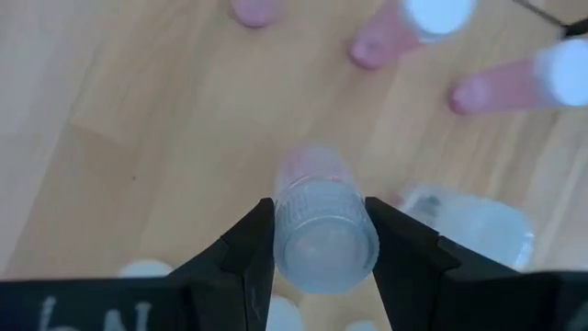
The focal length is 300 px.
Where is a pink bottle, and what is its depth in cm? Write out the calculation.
Location: (320, 221)
Opposite edges: (275, 220), (370, 220)
Span in pixels = 370 − 275 = 95 px
Actual span ≈ 2.8 cm
Distance = focal length × actual span / span in pixels = 300 × 2.8 / 95 = 8.8 cm
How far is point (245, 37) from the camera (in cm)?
15.7
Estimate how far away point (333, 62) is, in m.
0.166
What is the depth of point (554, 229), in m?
0.250
